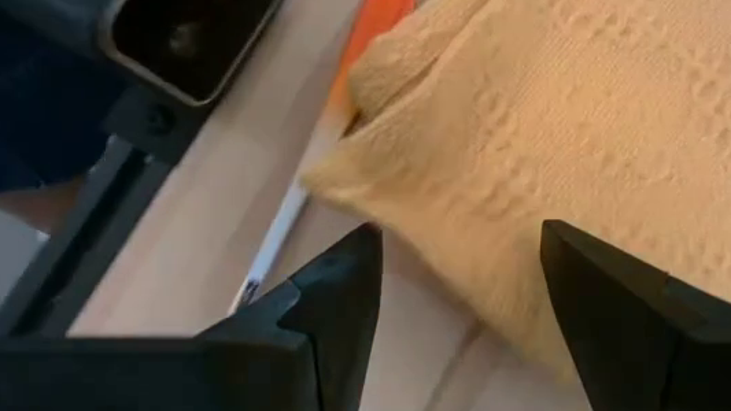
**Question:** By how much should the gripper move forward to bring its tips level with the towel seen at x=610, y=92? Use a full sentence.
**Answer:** Counting only the direction the gripper points, the towel seen at x=610, y=92 is ahead of the jaw tips by 0.035 m.

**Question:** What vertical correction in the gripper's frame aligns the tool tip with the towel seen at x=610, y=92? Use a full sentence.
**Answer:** In the end effector's frame, the vertical correction needed to align with the towel seen at x=610, y=92 is 0.032 m up.

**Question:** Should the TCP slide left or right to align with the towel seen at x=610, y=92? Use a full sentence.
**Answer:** To bring the tool in line with the towel seen at x=610, y=92, nudge it right.

